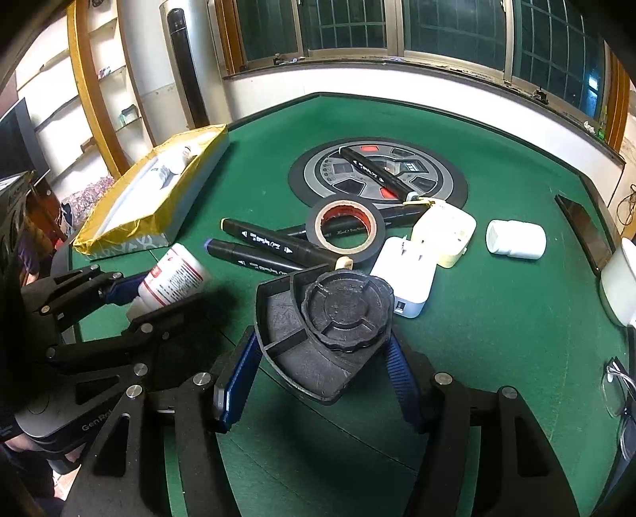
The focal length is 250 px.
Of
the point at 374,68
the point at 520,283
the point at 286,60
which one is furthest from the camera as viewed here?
the point at 286,60

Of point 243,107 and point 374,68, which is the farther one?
point 243,107

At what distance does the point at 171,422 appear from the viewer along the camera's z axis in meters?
0.06

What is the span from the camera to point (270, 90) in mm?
1343

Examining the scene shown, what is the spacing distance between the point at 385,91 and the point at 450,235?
1.24 metres

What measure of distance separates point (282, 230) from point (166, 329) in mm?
126

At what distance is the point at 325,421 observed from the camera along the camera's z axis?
0.12 meters

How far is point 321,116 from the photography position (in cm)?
45.6

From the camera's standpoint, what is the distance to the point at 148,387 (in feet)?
0.24

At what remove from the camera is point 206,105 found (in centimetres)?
130.1

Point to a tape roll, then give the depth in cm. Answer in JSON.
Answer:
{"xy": [345, 231], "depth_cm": 20.2}

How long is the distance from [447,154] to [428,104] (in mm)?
945

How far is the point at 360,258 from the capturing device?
173mm

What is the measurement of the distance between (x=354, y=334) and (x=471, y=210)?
20.9 cm

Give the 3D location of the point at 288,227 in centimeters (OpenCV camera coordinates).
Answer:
(-2.7, -3.7, 20.7)

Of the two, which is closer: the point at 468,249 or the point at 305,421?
the point at 305,421

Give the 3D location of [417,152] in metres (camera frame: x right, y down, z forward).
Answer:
(0.141, -0.171, 0.306)

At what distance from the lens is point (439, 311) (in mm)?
154
